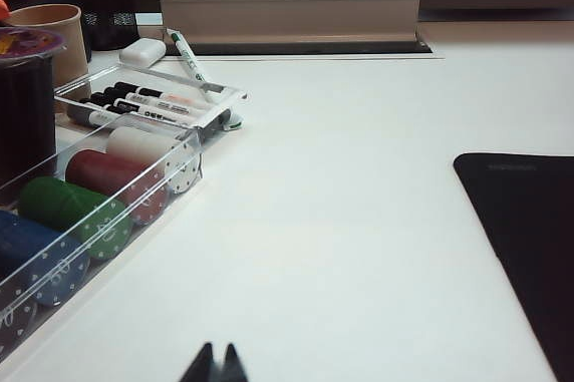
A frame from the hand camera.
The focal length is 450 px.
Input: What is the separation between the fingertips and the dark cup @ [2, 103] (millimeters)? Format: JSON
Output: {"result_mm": 269}
